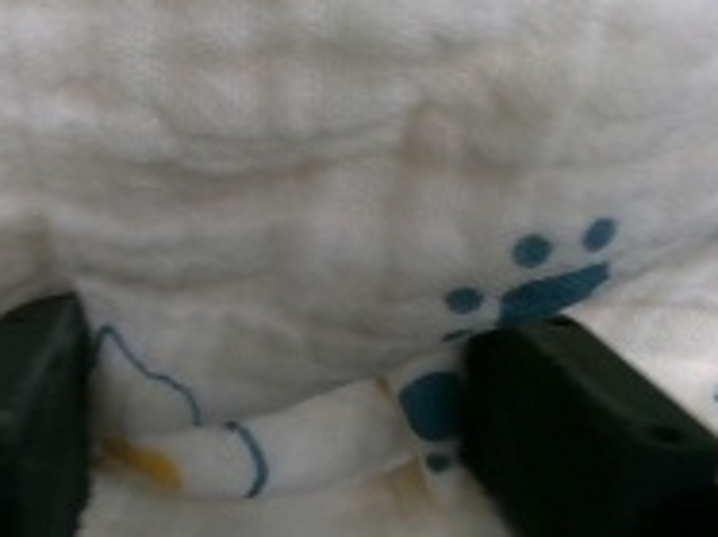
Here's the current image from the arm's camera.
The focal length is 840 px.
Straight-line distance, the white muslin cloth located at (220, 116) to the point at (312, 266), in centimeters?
It's about 1.8 centimeters.

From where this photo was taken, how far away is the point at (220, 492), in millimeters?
It's about 97 millimeters away.

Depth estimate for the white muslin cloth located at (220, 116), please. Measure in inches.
Estimated at 3.4 inches.

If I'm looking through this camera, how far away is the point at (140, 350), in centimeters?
Close to 9.1 centimeters.

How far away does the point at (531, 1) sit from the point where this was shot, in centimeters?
Somewhere near 8.6 centimeters.

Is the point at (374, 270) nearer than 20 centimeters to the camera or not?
Yep

